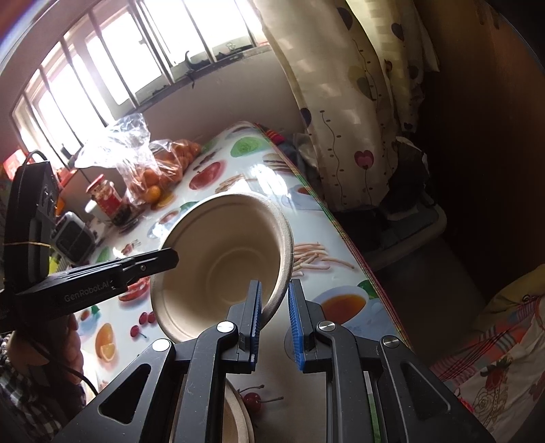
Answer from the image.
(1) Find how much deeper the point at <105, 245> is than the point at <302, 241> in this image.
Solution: 0.192 m
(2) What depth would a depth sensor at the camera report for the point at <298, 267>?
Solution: 0.202 m
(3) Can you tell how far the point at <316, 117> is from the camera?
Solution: 0.376 m
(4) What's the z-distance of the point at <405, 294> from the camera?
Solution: 0.687 m
